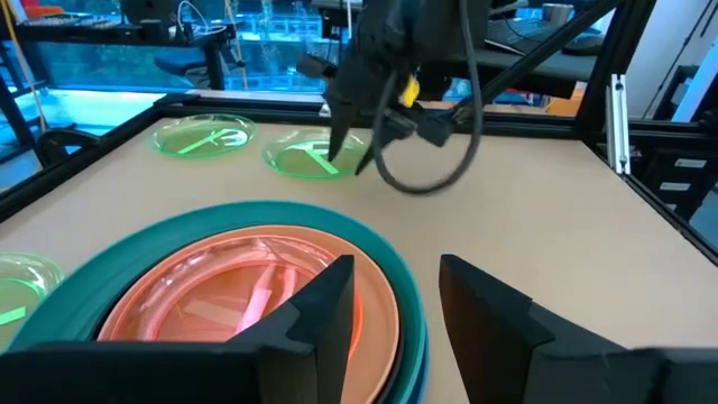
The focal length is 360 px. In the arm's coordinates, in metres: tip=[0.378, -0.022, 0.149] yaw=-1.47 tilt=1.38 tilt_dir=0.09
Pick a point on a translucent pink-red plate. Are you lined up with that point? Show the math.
Translucent pink-red plate: pixel (252, 297)
Going straight down, the gripper lands: below the picture
Error right in the picture ≈ -0.085 m
Error up in the picture ≈ 0.111 m
Picture right, in the arm's axes = (cos(yaw), sin(yaw)) = (cos(-1.47), sin(-1.47)) = (0.101, -0.995)
Picture up, in the arm's axes = (-sin(yaw), cos(yaw)) = (0.995, 0.101)
Move = error right × picture right + error up × picture up = -0.085 × (0.101, -0.995) + 0.111 × (0.995, 0.101) = (0.102, 0.096) m
Goal = tip + move = (0.378, -0.022) + (0.102, 0.096) = (0.480, 0.074) m
Distance to move = √(0.102² + 0.096²) = 0.140 m
Lined up (within 0.02 m)? 0.140 ≥ 0.02, so no
